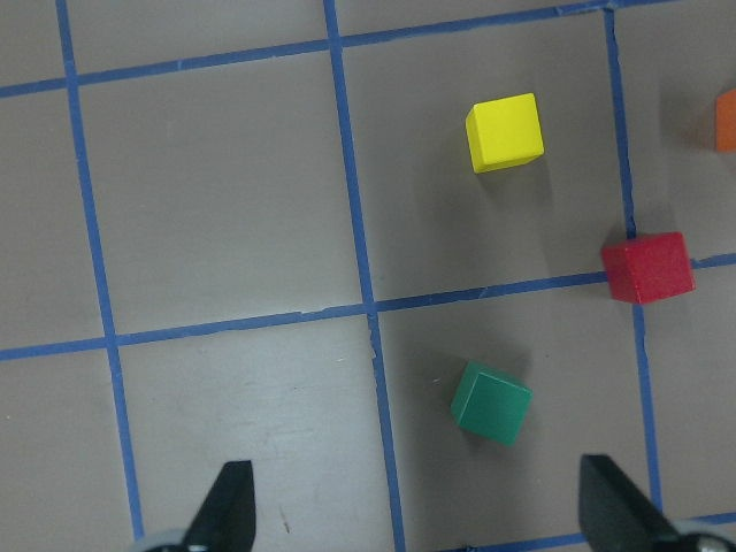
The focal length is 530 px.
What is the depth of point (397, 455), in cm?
48.9
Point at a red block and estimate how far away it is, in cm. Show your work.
Location: (648, 267)
Edges: (640, 237), (656, 299)
Apparent size = sqrt((656 - 640)^2 + (299 - 237)^2) = 64 px
Actual size: about 5.2 cm
Depth = focal length * actual size / apparent size = 530 * 5.2 / 64 = 43.1 cm
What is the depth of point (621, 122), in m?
0.473
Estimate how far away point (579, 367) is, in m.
0.484
